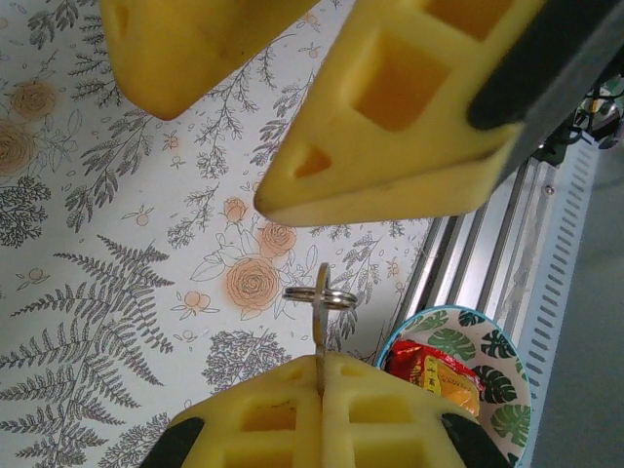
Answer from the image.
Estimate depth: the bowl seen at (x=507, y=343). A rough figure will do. Around 10 in.
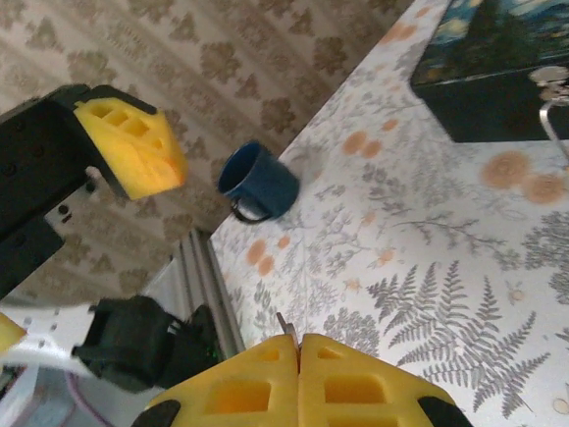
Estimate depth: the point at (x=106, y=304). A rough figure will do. Around 16 in.
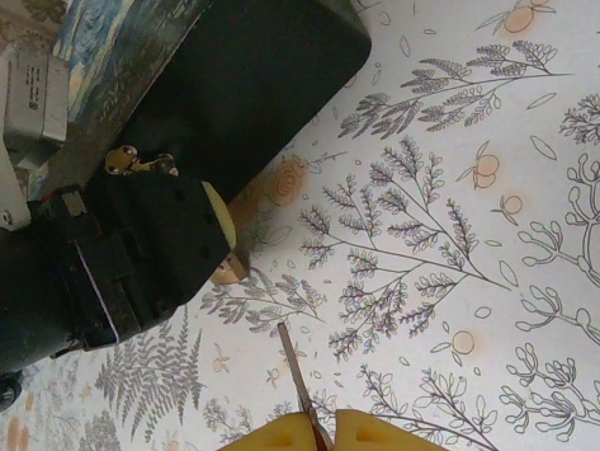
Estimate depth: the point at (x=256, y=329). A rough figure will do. Around 11 in.
